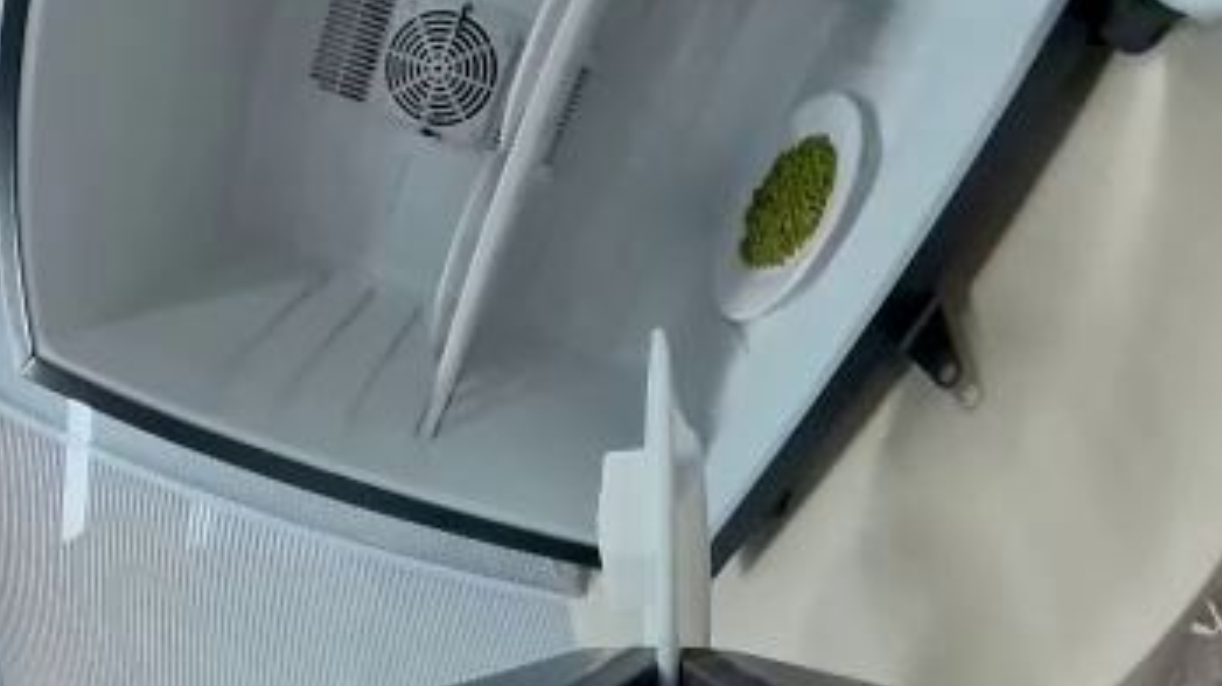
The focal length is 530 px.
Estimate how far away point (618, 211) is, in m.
0.40
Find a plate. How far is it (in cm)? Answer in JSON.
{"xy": [747, 295], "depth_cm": 32.8}
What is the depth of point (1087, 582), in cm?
15.5
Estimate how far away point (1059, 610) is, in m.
0.16
